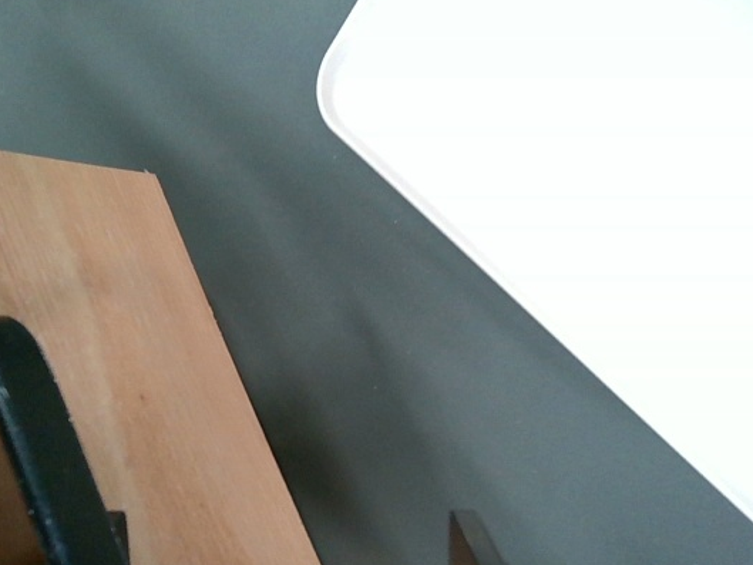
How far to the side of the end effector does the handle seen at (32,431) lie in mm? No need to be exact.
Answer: 45 mm left
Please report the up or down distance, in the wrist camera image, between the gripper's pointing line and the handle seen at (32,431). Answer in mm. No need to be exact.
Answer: 40 mm up
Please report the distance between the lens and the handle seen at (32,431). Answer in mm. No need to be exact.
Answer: 106 mm
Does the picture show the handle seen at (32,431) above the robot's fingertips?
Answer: yes
